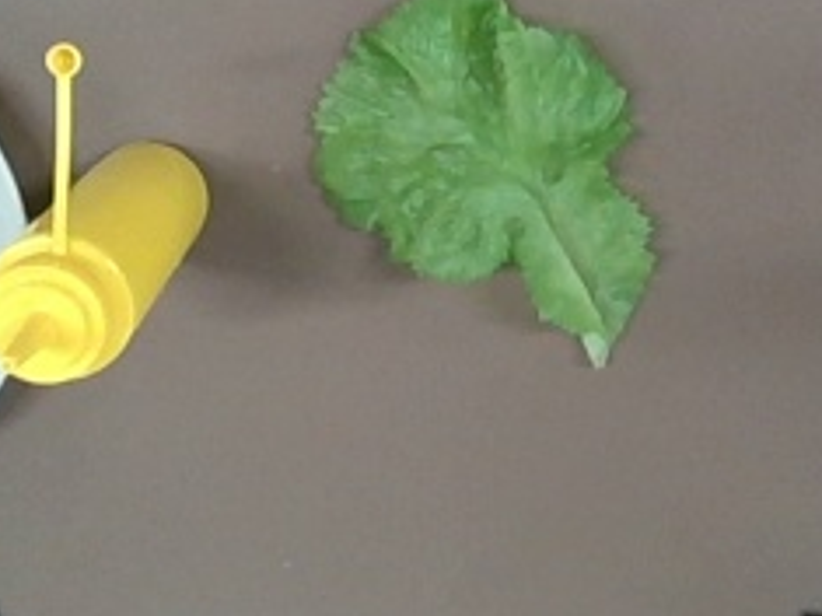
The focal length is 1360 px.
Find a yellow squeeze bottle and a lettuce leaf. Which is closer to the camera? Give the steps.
Yellow squeeze bottle: pixel (68, 288), depth ≈ 40.0 cm
Lettuce leaf: pixel (473, 127), depth ≈ 53.6 cm
Compare the depths: 40.0 < 53.6
Closer: yellow squeeze bottle
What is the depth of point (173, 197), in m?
0.500
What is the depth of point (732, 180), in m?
0.556
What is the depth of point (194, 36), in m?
0.533
